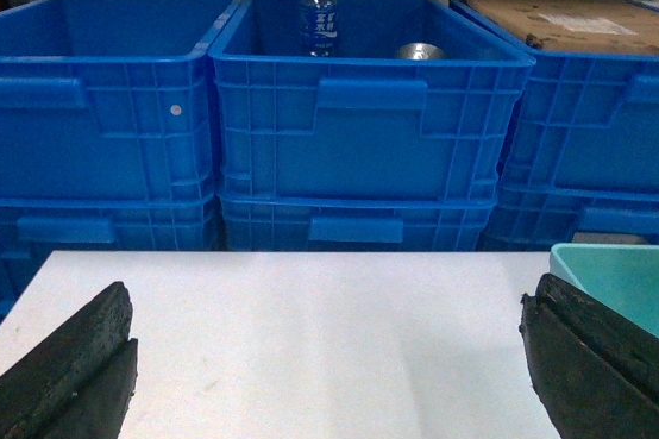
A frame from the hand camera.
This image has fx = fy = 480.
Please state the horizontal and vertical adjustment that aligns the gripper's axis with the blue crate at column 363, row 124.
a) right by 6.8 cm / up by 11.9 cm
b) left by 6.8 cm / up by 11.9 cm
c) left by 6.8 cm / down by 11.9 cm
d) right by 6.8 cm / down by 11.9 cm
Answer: d)
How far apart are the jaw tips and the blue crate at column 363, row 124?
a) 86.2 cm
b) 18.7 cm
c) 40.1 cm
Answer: c)
